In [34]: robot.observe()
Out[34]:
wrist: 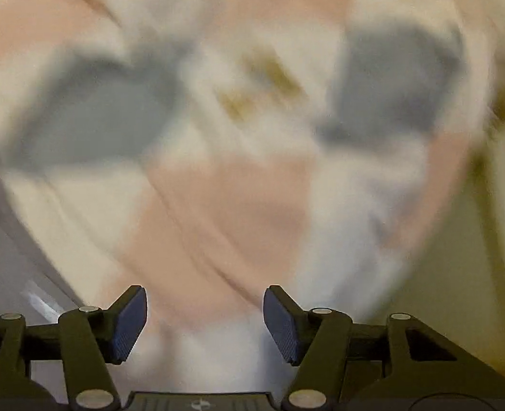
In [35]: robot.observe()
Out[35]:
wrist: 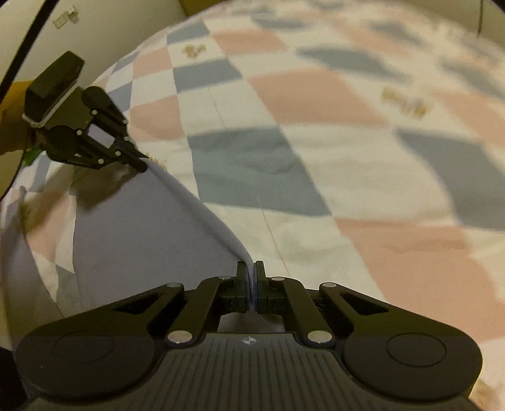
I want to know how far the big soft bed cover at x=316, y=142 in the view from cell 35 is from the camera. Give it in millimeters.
246 mm
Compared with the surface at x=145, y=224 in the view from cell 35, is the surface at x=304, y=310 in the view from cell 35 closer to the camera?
Yes
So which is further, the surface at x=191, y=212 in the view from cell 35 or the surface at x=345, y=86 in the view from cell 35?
The surface at x=345, y=86 in the view from cell 35
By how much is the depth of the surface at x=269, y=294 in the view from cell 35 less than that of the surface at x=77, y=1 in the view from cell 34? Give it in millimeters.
160 mm
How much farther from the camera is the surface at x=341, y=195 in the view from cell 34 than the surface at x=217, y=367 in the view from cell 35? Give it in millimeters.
216 mm
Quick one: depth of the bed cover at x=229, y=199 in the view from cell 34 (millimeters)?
239 mm
